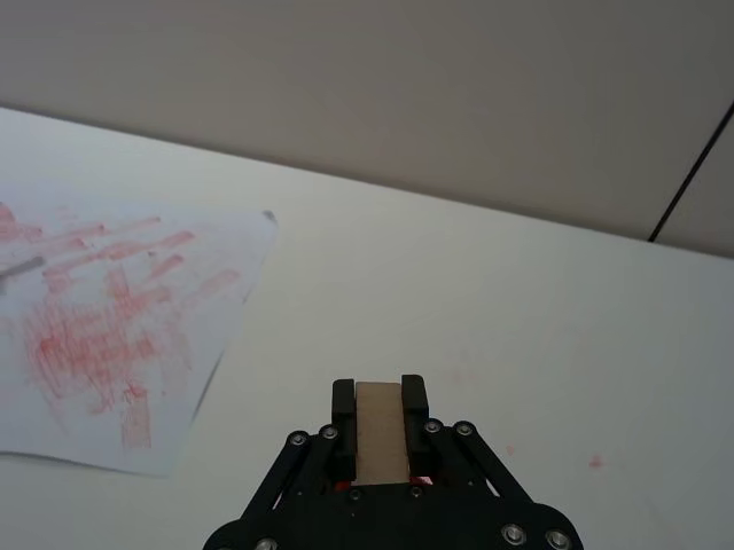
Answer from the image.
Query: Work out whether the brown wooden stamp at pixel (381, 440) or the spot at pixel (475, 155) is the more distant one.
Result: spot at pixel (475, 155)
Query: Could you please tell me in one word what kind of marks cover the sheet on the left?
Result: Scribbles
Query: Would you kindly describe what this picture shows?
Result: A black robotic gripper holds a tan block above a white table, with a sheet of paper bearing red marks lying to the left.
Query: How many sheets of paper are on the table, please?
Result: There is one sheet of paper on the table.
